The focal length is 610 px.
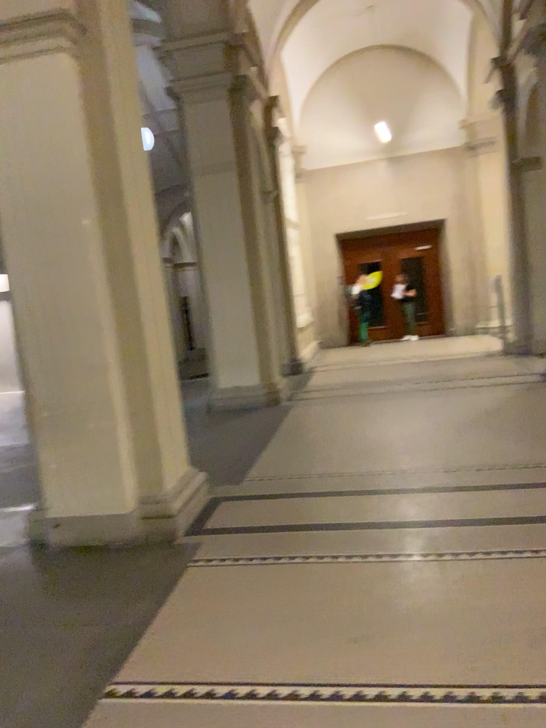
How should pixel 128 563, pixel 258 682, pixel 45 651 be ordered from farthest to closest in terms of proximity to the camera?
pixel 128 563, pixel 45 651, pixel 258 682

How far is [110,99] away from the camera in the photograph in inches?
149

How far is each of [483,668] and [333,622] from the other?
0.67 metres

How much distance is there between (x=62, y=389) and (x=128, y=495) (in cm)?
79

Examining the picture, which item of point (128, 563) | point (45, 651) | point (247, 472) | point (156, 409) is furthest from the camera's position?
point (247, 472)

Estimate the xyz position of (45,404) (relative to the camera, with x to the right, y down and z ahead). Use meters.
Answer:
(-1.45, 0.27, 3.86)

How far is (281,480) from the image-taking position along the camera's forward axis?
473 cm

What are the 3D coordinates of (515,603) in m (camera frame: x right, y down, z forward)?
(1.07, 1.07, 2.71)

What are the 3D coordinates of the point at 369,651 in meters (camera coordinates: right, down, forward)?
(0.39, 1.17, 2.46)

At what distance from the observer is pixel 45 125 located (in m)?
3.62

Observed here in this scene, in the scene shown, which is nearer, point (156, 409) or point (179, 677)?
point (179, 677)

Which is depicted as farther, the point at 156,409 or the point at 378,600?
the point at 156,409

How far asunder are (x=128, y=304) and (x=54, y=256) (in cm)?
53

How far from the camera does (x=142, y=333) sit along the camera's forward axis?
13.3 ft

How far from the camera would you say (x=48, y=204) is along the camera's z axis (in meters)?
3.68

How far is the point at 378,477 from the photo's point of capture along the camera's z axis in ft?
15.0

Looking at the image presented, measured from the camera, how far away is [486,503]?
3891mm

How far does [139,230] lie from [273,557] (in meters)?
2.22

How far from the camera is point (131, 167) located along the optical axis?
388cm

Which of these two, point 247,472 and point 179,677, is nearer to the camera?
point 179,677

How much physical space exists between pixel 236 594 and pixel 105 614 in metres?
0.66

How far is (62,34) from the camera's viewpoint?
354 centimetres

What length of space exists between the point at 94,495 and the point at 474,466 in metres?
2.75
